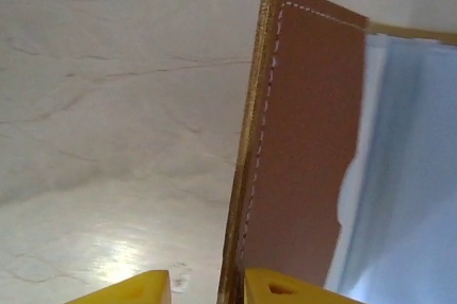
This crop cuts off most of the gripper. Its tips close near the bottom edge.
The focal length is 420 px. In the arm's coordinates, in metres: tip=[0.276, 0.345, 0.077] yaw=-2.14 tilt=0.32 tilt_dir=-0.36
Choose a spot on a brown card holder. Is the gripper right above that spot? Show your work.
Brown card holder: pixel (304, 99)
Where the gripper would land: (216, 205)
Error right in the image ≈ 0.023 m
Error up in the image ≈ 0.042 m
Image right, in the arm's axes = (cos(yaw), sin(yaw)) = (cos(-2.14), sin(-2.14)) = (-0.539, -0.842)
Image up, in the arm's axes = (-sin(yaw), cos(yaw)) = (0.842, -0.539)
Move = error right × image right + error up × image up = 0.023 × (-0.539, -0.842) + 0.042 × (0.842, -0.539) = (0.023, -0.042) m
Goal = tip + move = (0.276, 0.345) + (0.023, -0.042) = (0.299, 0.303) m
Distance to move = √(0.023² + (-0.042)²) = 0.048 m
Lined up (within 0.02 m)? 0.048 ≥ 0.02, so no
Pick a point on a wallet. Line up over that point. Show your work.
Wallet: pixel (389, 176)
Where the gripper would land: (216, 205)
Error right in the image ≈ 0.060 m
Error up in the image ≈ 0.012 m
Image right, in the arm's axes = (cos(yaw), sin(yaw)) = (cos(-2.14), sin(-2.14)) = (-0.539, -0.842)
Image up, in the arm's axes = (-sin(yaw), cos(yaw)) = (0.842, -0.539)
Move = error right × image right + error up × image up = 0.060 × (-0.539, -0.842) + 0.012 × (0.842, -0.539) = (-0.022, -0.057) m
Goal = tip + move = (0.276, 0.345) + (-0.022, -0.057) = (0.254, 0.288) m
Distance to move = √((-0.022)² + (-0.057)²) = 0.061 m
Lined up before moving (within 0.02 m)? 0.061 ≥ 0.02, so no
